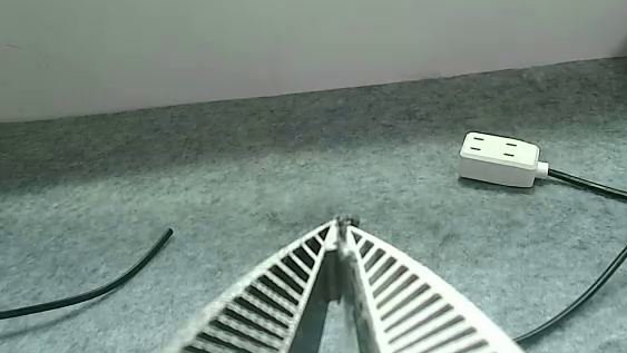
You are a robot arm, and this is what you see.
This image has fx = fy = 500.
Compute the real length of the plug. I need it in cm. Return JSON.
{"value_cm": 5.7}

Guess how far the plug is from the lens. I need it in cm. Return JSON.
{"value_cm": 32.3}

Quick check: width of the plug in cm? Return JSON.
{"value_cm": 3.2}

